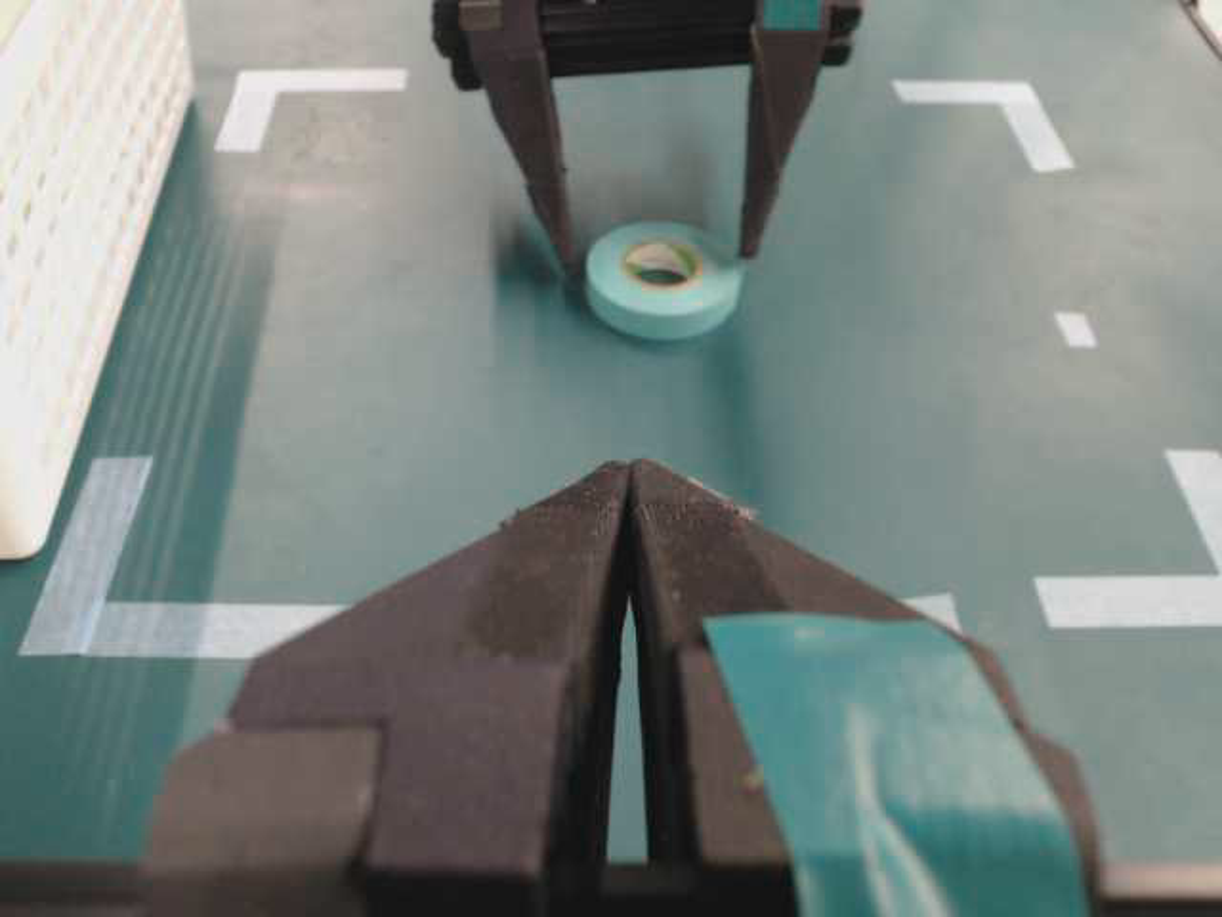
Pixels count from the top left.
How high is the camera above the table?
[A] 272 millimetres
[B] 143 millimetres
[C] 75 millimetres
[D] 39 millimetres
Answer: A
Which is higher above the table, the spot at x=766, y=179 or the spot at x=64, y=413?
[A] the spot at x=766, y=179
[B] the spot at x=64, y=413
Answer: A
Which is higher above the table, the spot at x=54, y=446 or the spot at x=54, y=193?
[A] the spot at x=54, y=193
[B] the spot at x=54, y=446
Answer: A
